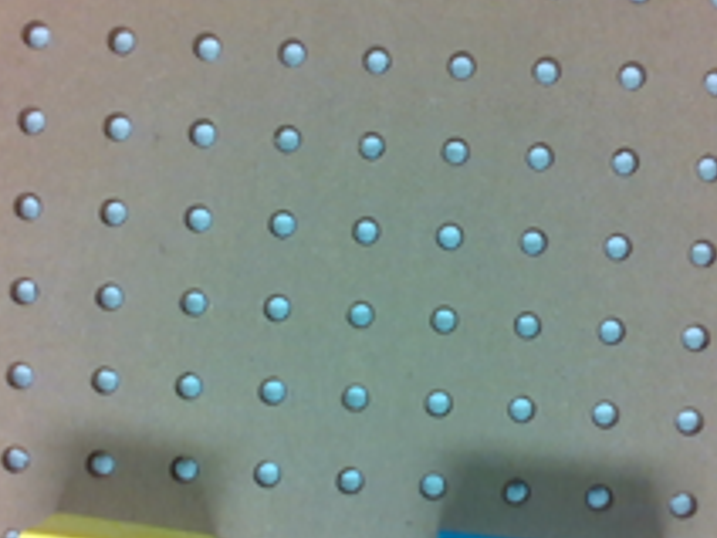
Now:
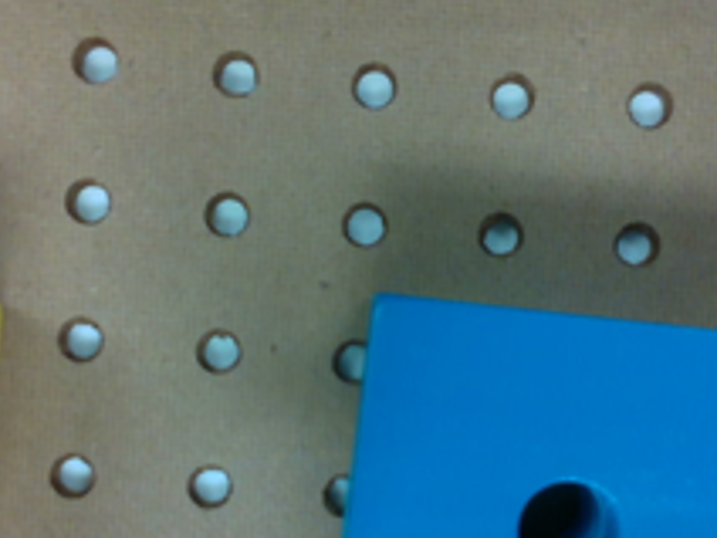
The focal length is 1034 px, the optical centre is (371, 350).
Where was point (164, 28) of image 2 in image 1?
[312, 371]
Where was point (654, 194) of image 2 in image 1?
[609, 467]
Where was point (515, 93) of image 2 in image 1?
[523, 404]
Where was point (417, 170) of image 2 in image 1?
[465, 453]
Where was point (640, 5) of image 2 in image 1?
[599, 354]
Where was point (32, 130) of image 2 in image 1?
[234, 432]
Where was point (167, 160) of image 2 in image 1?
[314, 449]
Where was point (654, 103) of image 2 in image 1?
[608, 409]
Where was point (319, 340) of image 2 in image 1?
out of view
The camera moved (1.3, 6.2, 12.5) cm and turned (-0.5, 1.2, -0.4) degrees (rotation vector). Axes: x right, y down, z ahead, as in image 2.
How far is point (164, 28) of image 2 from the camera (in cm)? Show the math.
In image 1: (312, 371)
Lens distortion: small
Corrected for the turn = (312, 371) rotated by (0.5, -1.2, 0.4) degrees = (290, 362)
Shift in y = 362 - 28 = 334 px
Pixels from centre = 362 - 350 = 12 px
Depth = (focal length · move down - pixels from centre · move ahead) / shift = (1034 · 6.2 - 12 · 12.5) / 334 = (6410.8 - 150) / 334 = 6260.8 / 334 = 18.7 cm
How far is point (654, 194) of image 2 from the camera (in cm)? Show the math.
In image 1: (609, 467)
Lens distortion: small
Corrected for the turn = (609, 467) rotated by (0.5, -1.2, 0.4) degrees = (585, 459)
Shift in y = 459 - 194 = 265 px
Pixels from centre = 459 - 350 = 109 px
Depth = (focal length · move down - pixels from centre · move ahead) / shift = (1034 · 6.2 - 109 · 12.5) / 265 = (6410.8 - 1362.5) / 265 = 5048.3 / 265 = 19.1 cm
